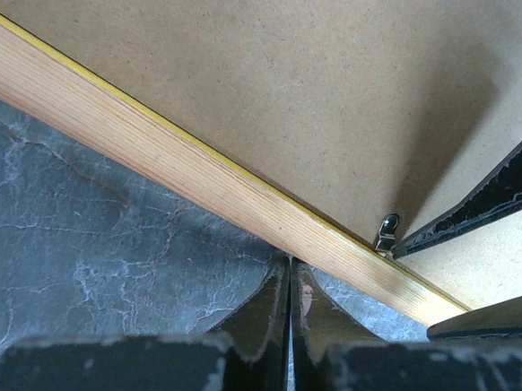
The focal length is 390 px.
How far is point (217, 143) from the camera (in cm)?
11.5
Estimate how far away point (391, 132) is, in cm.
13.4
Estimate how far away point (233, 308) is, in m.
0.15
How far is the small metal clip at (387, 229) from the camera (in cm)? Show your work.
Real size ≈ 1.5 cm
Opposite edges: (383, 252), (391, 214)
Apparent size = √((391 - 383)² + (252 - 214)²) = 39 px
Distance = focal length × real size / apparent size = 390 × 1.5 / 39 = 15.0 cm
